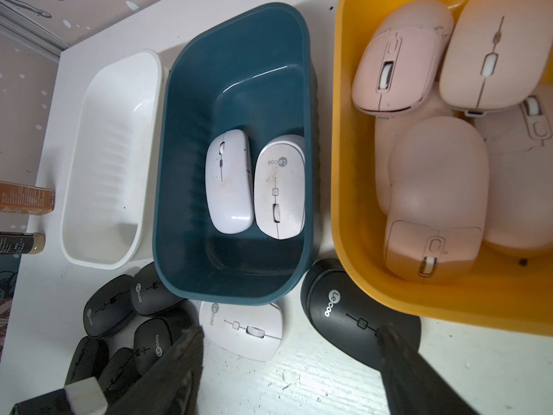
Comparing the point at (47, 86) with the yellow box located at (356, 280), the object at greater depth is the point at (47, 86).
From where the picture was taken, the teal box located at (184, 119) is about 27 cm away.
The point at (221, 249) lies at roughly 27 cm from the camera.
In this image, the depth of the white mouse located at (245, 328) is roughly 22 cm.
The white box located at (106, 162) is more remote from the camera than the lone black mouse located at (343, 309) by 18 cm.
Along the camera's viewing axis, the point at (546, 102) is 14 cm out.
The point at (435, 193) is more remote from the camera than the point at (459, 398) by 8 cm.
